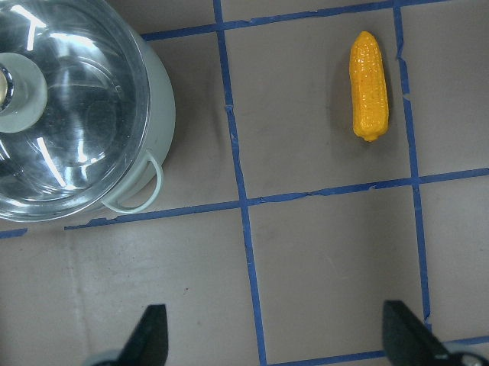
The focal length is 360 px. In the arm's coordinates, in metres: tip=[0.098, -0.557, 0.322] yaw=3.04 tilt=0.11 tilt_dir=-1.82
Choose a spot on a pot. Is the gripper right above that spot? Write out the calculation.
Pot: at (87, 102)
Where the gripper would land: (252, 223)
Offset right in the picture ≈ -0.174 m
Offset up in the picture ≈ 0.146 m
Picture right, in the arm's axes = (cos(yaw), sin(yaw)) = (cos(3.04), sin(3.04)) = (-0.995, 0.101)
Picture up, in the arm's axes = (-sin(yaw), cos(yaw)) = (-0.101, -0.995)
Move = offset right × picture right + offset up × picture up = -0.174 × (-0.995, 0.101) + 0.146 × (-0.101, -0.995) = (0.158, -0.163) m
Goal = tip + move = (0.098, -0.557) + (0.158, -0.163) = (0.256, -0.720) m
Distance to move = √(0.158² + (-0.163)²) = 0.227 m
Lined up (within 0.02 m)? 0.227 ≥ 0.02, so no
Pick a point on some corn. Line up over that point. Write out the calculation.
Corn: at (369, 91)
Where the gripper would land: (252, 223)
Offset right in the picture ≈ 0.148 m
Offset up in the picture ≈ 0.167 m
Picture right, in the arm's axes = (cos(yaw), sin(yaw)) = (cos(3.04), sin(3.04)) = (-0.995, 0.101)
Picture up, in the arm's axes = (-sin(yaw), cos(yaw)) = (-0.101, -0.995)
Move = offset right × picture right + offset up × picture up = 0.148 × (-0.995, 0.101) + 0.167 × (-0.101, -0.995) = (-0.164, -0.151) m
Goal = tip + move = (0.098, -0.557) + (-0.164, -0.151) = (-0.066, -0.708) m
Distance to move = √((-0.164)² + (-0.151)²) = 0.223 m
Already lined up (within 0.02 m)? 0.223 ≥ 0.02, so no
